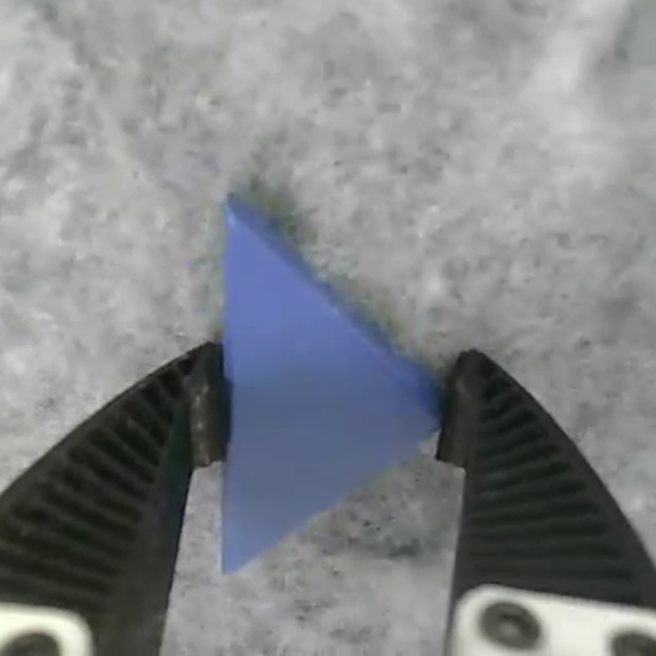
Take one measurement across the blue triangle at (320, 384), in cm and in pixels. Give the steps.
Actual span ≈ 3.1 cm
Endpoints: (231, 384), (434, 384)
Span in pixels = 434 - 231 = 203 px
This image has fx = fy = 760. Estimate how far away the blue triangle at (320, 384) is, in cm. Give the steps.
Distance = focal length * actual span / span in pixels = 760 * 3.1 / 203 = 11.6 cm
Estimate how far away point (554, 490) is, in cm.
9.4
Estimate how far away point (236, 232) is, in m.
0.104
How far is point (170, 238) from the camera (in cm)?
10.9
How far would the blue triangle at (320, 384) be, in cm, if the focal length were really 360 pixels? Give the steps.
Distance = focal length * actual span / span in pixels = 360 * 3.1 / 203 = 5.5 cm
